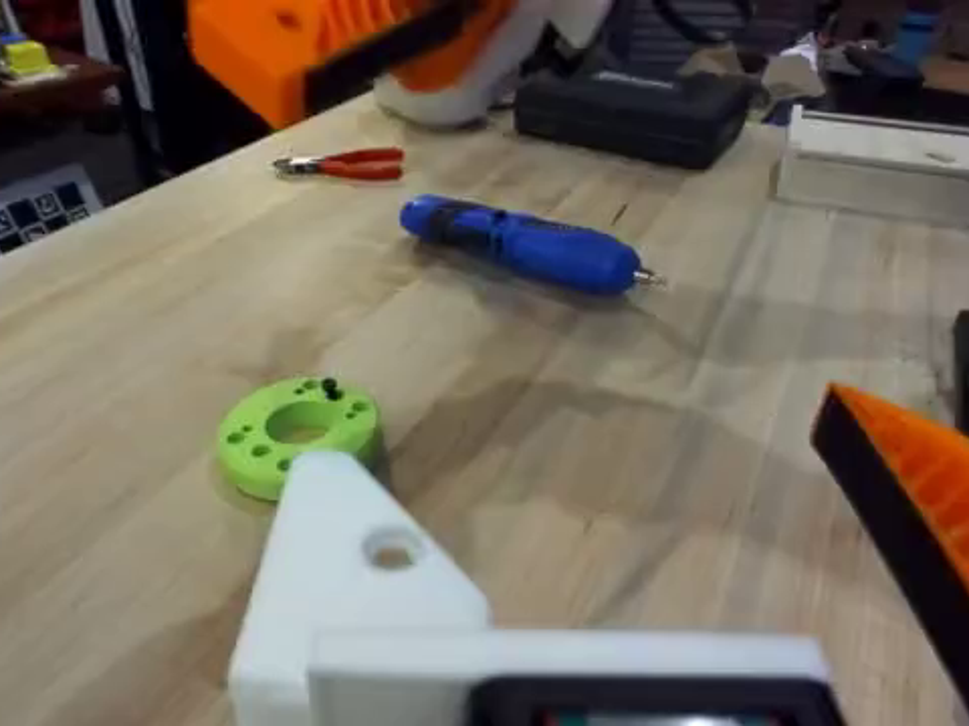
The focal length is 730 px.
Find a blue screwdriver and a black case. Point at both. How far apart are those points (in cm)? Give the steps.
Blue screwdriver: pixel (525, 243), depth: about 55.7 cm
Black case: pixel (628, 109), depth: about 76.3 cm
Offset in the image plane: about 21.1 cm
Depth offset = 76.3 - 55.7 = 20.6 cm
Total distance = sqrt(offset in the image plane^2 + depth offset^2) = sqrt(21.1^2 + 20.6^2) = 29.5 cm
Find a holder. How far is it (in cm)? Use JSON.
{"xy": [356, 587], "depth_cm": 12.7}
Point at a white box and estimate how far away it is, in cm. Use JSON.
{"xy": [891, 162], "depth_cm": 66.2}
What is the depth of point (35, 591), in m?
0.340
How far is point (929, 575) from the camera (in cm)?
15.6
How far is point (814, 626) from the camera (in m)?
0.332
